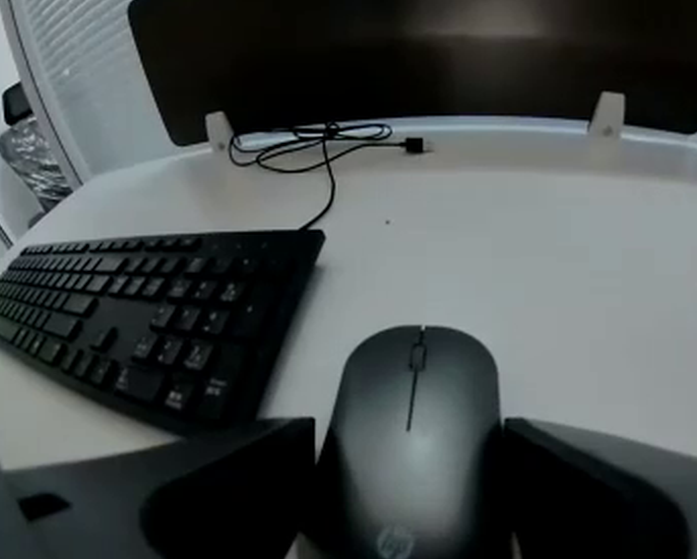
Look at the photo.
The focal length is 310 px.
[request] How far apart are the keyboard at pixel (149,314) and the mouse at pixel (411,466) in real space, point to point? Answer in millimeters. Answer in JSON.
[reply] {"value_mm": 163}
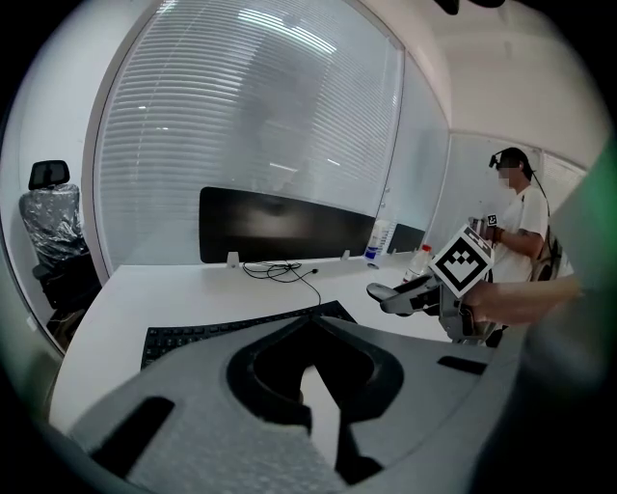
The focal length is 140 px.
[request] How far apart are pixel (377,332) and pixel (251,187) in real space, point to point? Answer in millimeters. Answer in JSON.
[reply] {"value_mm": 492}
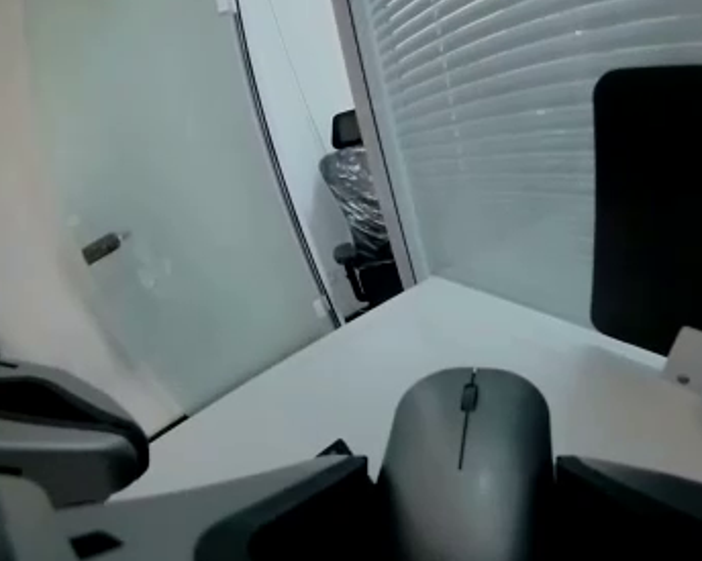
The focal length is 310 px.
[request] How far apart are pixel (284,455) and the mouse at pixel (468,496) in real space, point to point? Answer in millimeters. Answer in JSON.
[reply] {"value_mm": 258}
